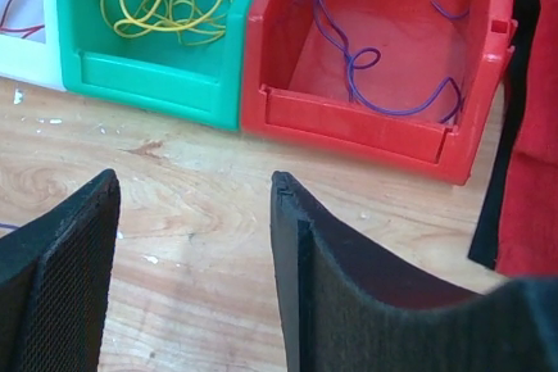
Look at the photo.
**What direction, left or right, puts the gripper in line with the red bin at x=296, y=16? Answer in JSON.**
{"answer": "right"}

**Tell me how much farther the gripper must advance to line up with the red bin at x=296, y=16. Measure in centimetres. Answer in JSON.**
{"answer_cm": 17.5}

